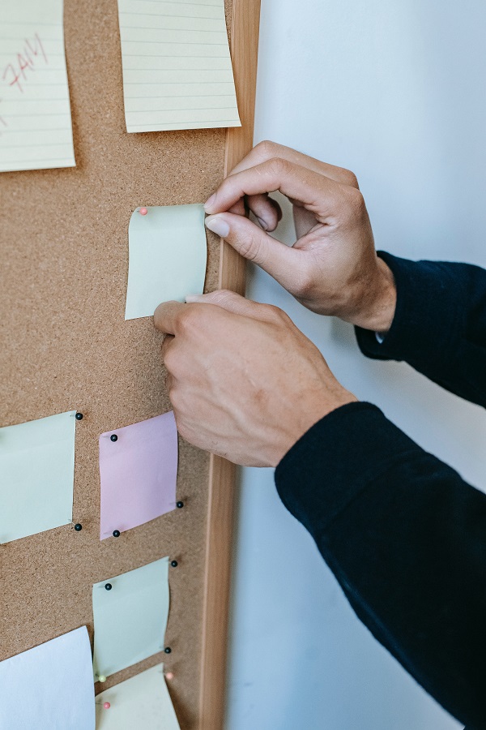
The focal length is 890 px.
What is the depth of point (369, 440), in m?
0.553
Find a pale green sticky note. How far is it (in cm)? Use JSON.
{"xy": [130, 617], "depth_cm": 66.6}
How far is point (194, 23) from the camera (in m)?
0.570
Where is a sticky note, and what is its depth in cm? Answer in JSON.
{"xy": [137, 474], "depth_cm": 64.2}
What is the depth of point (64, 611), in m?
0.626
